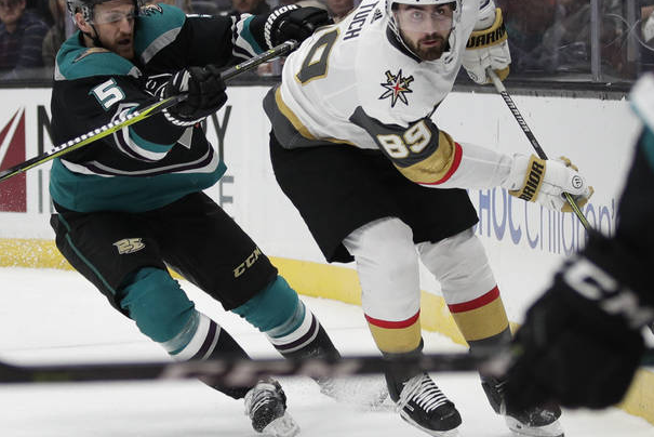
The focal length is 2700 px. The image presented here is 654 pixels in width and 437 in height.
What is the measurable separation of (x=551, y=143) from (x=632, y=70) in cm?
33

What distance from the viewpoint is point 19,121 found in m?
11.9

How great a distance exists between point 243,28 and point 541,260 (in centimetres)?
108

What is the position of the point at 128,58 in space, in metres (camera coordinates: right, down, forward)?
(-0.49, -0.39, 6.61)

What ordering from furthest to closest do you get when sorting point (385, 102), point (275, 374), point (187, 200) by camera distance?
point (187, 200), point (385, 102), point (275, 374)

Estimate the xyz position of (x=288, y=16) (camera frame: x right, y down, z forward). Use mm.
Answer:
(-101, -521, 6974)

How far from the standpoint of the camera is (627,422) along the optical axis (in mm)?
6428

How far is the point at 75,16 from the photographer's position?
6.57 meters

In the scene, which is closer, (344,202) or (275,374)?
(275,374)

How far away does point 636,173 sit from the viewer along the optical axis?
2.01 metres

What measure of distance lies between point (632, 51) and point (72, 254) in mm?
1808

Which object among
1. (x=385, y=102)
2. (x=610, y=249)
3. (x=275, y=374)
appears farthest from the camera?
(x=385, y=102)

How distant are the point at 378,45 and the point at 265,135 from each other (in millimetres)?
4888

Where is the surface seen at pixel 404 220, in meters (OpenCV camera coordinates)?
(0.18, 0.00, 6.28)

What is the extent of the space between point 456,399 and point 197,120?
1121 mm

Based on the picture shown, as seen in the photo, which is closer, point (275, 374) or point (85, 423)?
point (275, 374)

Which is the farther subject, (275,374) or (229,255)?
(229,255)

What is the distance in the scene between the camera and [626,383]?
2.00 metres

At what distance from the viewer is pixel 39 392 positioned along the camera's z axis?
287 inches

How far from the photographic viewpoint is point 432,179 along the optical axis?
224 inches

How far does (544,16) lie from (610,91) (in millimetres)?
2099

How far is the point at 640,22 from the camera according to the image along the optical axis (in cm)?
754

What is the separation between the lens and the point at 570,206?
6204 millimetres
